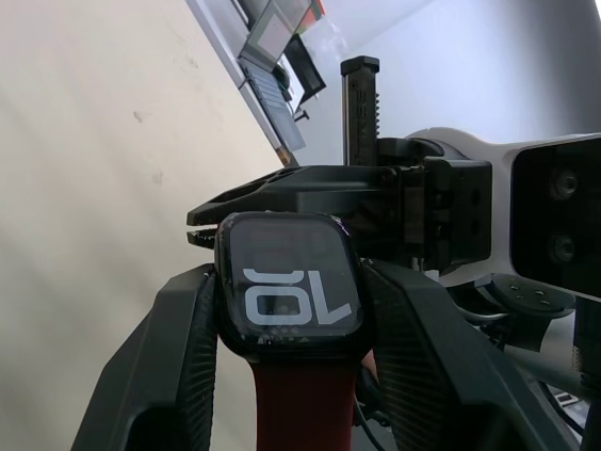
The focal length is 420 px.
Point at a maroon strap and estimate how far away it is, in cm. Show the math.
Position in the image: (306, 404)
Opposite edges: (257, 426), (351, 426)
Span in the image = 351 - 257 = 94 px
Actual span ≈ 1.9 cm
Depth = focal length * actual span / span in the image = 420 * 1.9 / 94 = 8.5 cm
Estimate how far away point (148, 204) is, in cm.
27.9
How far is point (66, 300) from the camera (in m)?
0.188
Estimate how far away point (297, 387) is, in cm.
8.3
